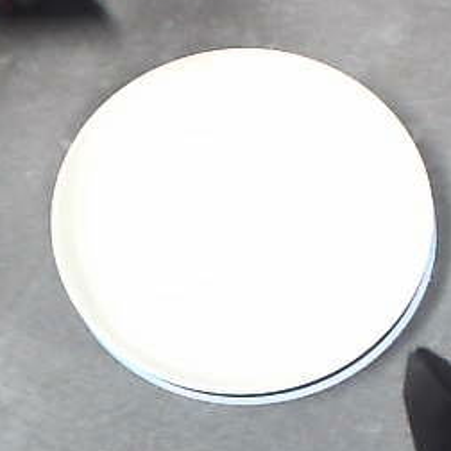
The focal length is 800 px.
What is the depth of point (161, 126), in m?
0.48
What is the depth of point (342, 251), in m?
0.44
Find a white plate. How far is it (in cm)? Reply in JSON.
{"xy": [246, 204], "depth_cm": 46.4}
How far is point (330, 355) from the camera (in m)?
0.40
